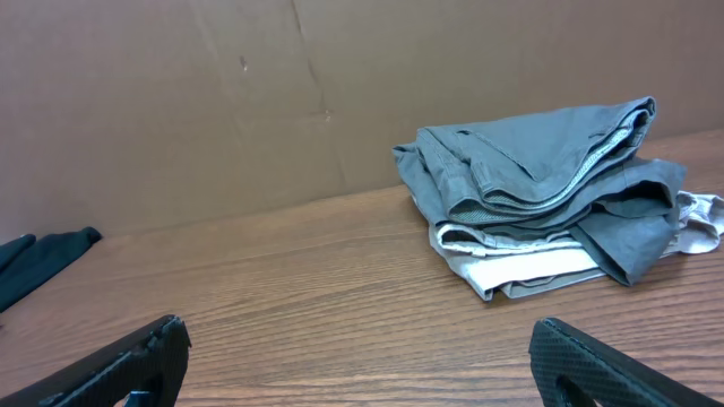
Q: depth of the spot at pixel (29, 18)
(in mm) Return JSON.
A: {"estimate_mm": 548}
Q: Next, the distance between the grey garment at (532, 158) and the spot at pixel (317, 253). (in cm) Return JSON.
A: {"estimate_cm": 29.3}
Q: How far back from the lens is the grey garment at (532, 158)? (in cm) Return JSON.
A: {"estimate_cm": 41.9}
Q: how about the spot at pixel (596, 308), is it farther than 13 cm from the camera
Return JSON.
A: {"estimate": true}
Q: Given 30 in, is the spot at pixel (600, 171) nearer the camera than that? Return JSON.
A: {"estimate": true}
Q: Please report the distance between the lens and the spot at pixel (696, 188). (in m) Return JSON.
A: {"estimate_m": 0.432}
